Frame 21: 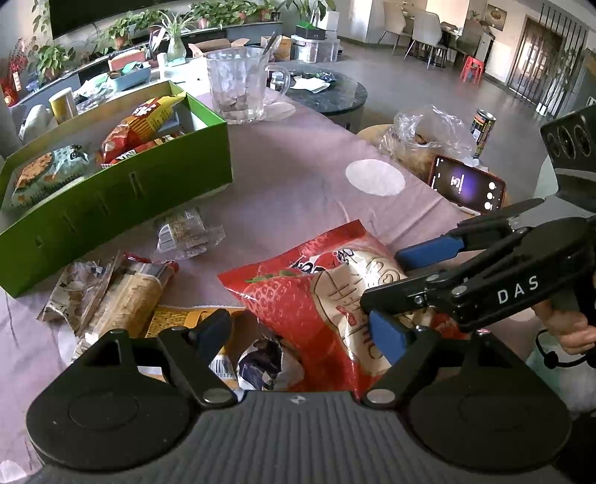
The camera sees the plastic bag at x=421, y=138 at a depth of 424 mm.
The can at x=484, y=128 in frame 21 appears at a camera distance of 488 mm.
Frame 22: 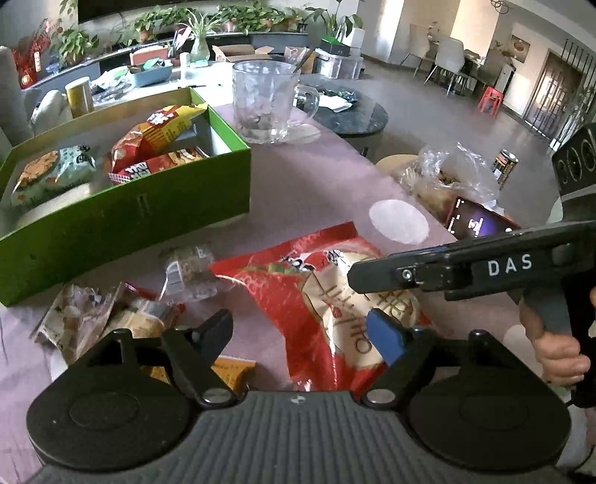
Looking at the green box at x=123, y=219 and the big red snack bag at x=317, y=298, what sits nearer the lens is the big red snack bag.
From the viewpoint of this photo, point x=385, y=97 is 2335 mm away.
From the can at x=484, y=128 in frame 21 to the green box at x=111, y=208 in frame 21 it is 695 mm.
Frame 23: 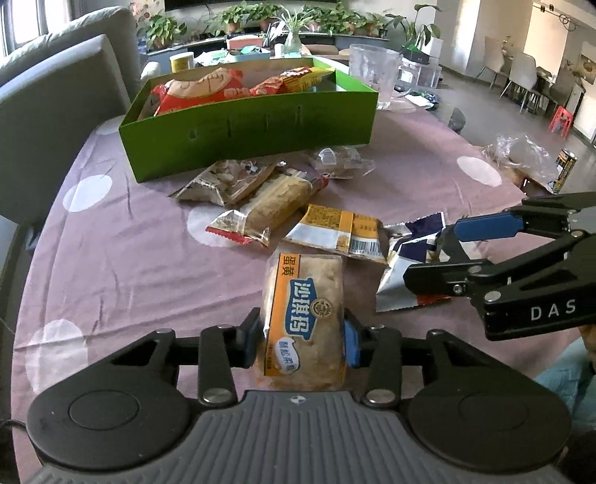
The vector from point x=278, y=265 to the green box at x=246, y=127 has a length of 173 mm.
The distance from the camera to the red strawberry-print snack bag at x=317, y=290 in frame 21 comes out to 154 mm.
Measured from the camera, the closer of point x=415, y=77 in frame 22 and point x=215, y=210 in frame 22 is point x=215, y=210 in frame 22.
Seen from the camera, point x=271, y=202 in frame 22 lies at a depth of 273 mm.
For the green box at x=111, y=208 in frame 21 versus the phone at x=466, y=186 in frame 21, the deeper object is the phone.
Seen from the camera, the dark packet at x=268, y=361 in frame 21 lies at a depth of 133 mm.
